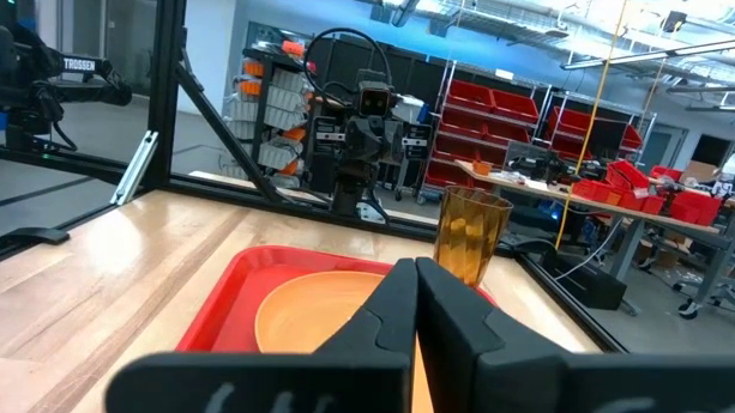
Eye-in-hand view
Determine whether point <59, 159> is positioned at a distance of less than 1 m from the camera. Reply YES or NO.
YES
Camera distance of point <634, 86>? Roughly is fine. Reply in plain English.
It's 5.0 m away.
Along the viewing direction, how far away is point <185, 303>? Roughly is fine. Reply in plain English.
It's roughly 0.4 m from the lens.
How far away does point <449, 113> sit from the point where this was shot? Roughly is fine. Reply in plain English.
I'd estimate 4.1 m.
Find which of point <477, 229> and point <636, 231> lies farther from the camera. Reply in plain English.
Point <636, 231> is farther.
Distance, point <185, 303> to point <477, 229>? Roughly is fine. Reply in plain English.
I get 0.3 m.
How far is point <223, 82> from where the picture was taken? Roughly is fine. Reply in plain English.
Roughly 4.9 m from the viewpoint.
